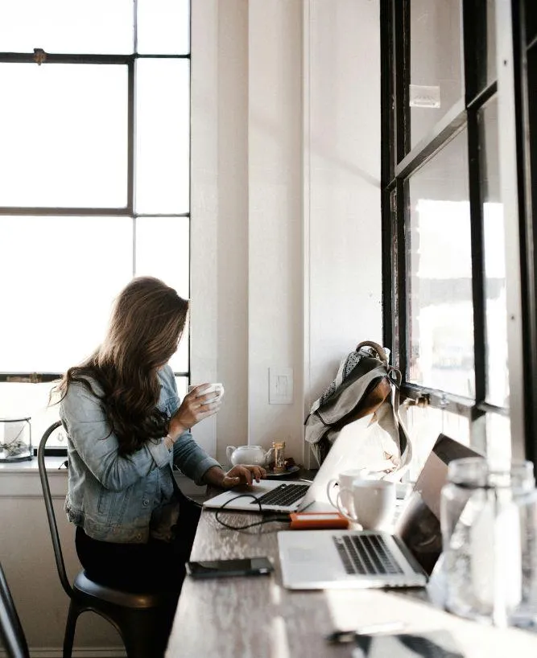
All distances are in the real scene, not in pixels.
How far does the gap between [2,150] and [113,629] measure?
2020 millimetres

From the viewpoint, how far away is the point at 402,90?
2121 millimetres

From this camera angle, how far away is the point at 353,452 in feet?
5.68

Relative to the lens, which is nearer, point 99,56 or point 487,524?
point 487,524

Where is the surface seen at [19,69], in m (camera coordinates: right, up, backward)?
(-1.08, 1.12, -2.60)

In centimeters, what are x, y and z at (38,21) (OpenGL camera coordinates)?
(-100, 133, -260)

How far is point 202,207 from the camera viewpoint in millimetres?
2432

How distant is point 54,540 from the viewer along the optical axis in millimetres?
1862

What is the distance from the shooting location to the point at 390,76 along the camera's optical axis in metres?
2.25

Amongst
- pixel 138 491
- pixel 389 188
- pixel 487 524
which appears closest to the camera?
pixel 487 524

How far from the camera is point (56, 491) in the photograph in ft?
7.66

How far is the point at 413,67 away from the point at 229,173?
0.82m

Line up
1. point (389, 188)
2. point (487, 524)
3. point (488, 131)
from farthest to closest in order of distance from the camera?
point (389, 188)
point (488, 131)
point (487, 524)

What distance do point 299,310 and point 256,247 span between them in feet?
0.98

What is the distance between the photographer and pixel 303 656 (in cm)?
77

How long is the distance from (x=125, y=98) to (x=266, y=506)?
1.89m

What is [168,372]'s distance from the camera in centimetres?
215

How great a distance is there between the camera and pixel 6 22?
8.51ft

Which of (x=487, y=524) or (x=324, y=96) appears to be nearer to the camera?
(x=487, y=524)

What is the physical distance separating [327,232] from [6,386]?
1.49 m

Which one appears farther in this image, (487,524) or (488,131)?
(488,131)

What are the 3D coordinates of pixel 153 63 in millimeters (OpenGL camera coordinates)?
(-491, 1134, -2562)

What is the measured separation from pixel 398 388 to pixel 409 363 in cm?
12
